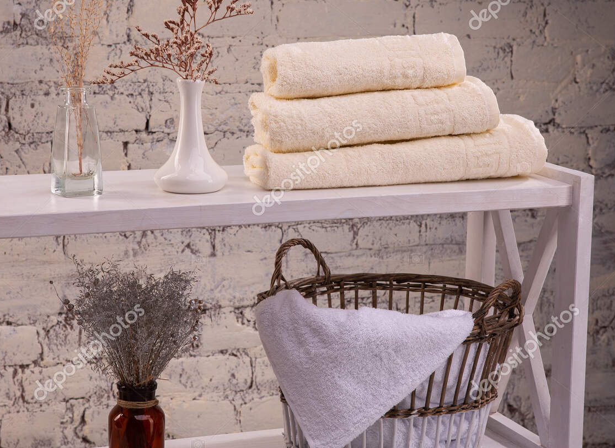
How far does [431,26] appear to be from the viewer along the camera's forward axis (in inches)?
70.8

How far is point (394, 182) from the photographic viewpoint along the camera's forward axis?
1268 millimetres

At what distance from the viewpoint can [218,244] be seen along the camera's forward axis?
174 cm

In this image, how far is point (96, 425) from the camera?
1.73 meters

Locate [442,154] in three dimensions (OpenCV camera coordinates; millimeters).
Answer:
(179, -93, 1274)

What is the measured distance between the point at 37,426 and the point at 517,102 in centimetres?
110

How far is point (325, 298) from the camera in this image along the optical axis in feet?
5.45

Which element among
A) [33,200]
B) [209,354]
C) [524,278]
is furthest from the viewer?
[209,354]

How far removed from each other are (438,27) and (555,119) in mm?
315

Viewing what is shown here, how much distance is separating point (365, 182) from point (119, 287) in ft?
1.17

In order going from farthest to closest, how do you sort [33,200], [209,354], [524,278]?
[209,354] → [524,278] → [33,200]

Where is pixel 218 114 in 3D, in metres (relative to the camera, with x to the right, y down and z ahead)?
(-0.16, -0.20, 1.70)

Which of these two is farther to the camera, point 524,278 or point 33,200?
point 524,278

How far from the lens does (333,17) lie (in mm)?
1736

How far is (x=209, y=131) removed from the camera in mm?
1705

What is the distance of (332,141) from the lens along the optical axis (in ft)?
4.07

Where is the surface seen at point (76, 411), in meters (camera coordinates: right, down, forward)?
(-0.42, 0.34, 1.71)

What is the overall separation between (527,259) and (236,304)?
1.97ft

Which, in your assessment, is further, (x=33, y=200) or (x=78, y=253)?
(x=78, y=253)

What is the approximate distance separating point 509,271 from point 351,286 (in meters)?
0.25

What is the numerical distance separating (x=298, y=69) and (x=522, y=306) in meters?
0.46

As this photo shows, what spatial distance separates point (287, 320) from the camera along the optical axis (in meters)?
1.25

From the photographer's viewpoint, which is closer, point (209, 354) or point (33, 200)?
point (33, 200)
